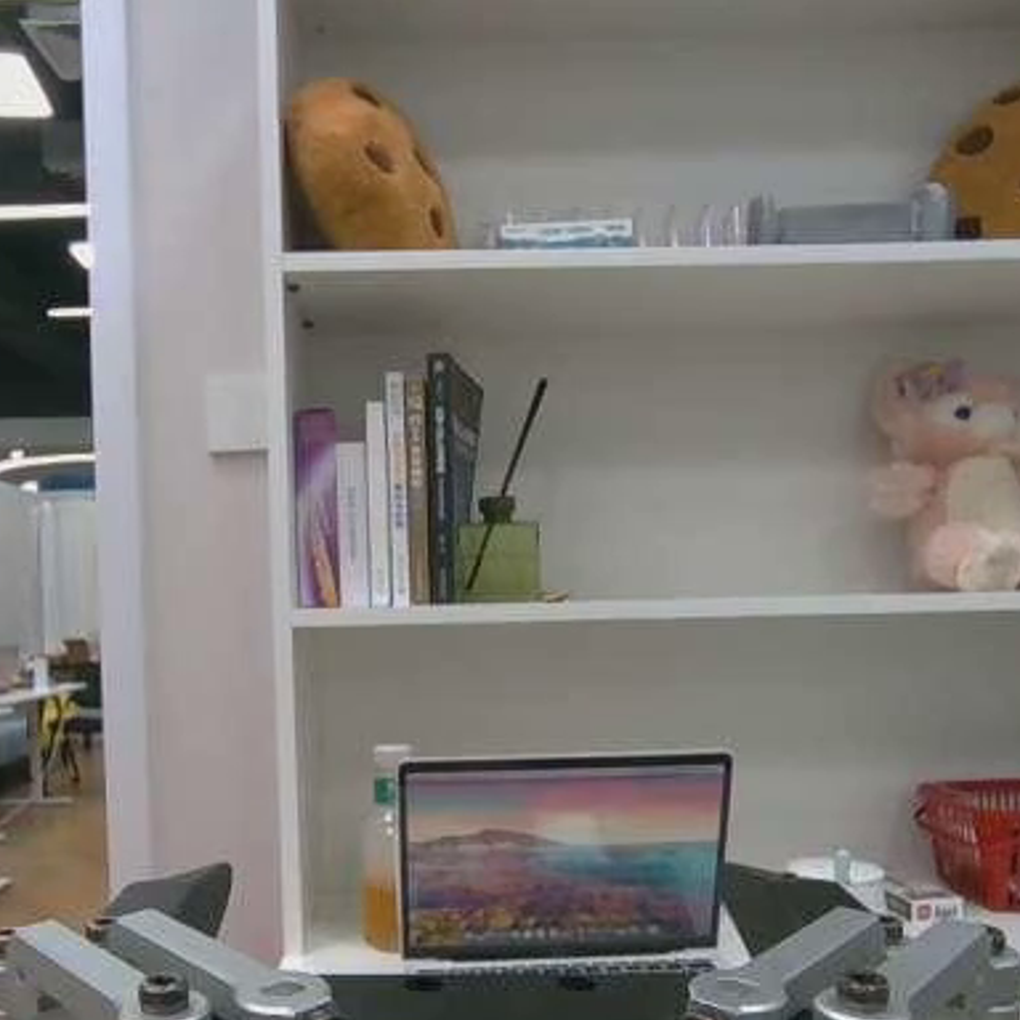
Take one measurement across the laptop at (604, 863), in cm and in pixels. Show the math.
Real size ~ 29.0 cm
Opposite edges: (401, 870), (723, 860)
Size in pixels = sqrt((723 - 401)**2 + (870 - 860)**2) = 322 px
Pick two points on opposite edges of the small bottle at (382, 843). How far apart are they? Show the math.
Real size ~ 20.2 cm
Opposite edges: (375, 946), (389, 745)
Size in pixels = sqrt((389 - 375)**2 + (946 - 745)**2) = 201 px
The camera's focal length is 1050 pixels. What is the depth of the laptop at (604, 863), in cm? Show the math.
Distance from the camera = focal length * real size / size in pixels = 1050 * 29.0 / 322 = 94.6 cm
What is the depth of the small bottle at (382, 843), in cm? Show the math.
Distance from the camera = focal length * real size / size in pixels = 1050 * 20.2 / 201 = 105.5 cm
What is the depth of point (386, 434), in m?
1.055
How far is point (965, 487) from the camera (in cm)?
113.6
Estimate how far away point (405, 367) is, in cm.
122.9
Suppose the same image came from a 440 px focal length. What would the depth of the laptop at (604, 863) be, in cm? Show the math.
Distance from the camera = focal length * real size / size in pixels = 440 * 29.0 / 322 = 39.6 cm
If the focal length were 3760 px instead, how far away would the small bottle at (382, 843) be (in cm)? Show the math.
Distance from the camera = focal length * real size / size in pixels = 3760 * 20.2 / 201 = 377.9 cm
